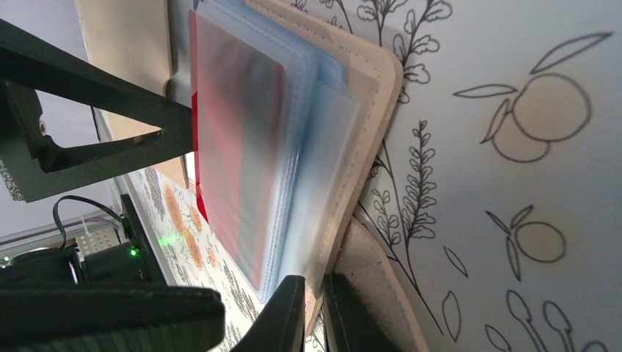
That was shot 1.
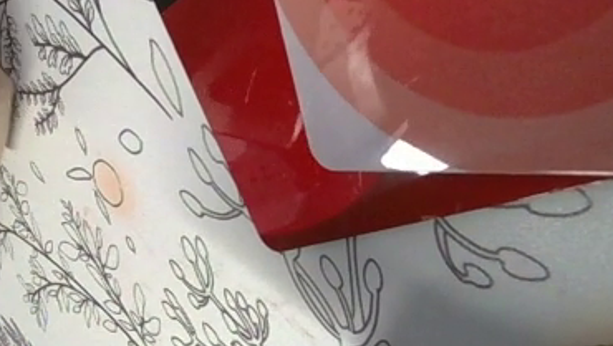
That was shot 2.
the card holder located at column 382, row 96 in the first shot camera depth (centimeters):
6.3
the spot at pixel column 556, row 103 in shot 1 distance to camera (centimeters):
4.3
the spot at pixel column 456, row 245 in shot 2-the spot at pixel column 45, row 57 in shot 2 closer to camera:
spot at pixel column 456, row 245 in shot 2
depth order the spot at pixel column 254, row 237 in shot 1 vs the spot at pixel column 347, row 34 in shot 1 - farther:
spot at pixel column 254, row 237 in shot 1
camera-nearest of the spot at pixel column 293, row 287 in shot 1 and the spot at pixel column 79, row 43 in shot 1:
spot at pixel column 293, row 287 in shot 1
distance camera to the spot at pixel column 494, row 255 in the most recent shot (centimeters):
7.5
